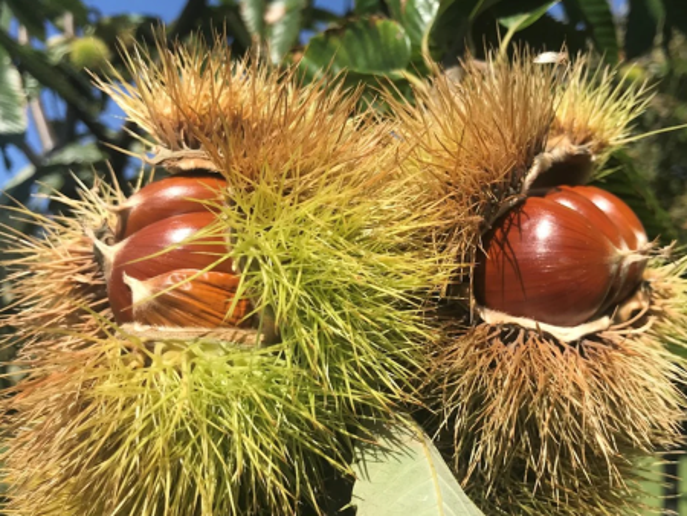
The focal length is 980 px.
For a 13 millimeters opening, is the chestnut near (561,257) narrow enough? no
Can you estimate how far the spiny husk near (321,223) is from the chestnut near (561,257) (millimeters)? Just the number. 49
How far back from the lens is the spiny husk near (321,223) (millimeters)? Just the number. 172
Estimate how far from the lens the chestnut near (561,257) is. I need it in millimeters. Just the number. 189
